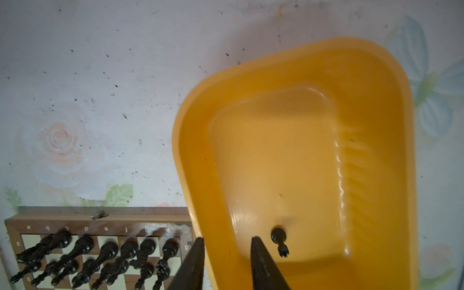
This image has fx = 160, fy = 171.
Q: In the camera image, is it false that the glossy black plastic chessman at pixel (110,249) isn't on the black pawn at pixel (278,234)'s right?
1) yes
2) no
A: 2
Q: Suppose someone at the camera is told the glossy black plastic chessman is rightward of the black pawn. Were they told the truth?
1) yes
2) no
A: 2
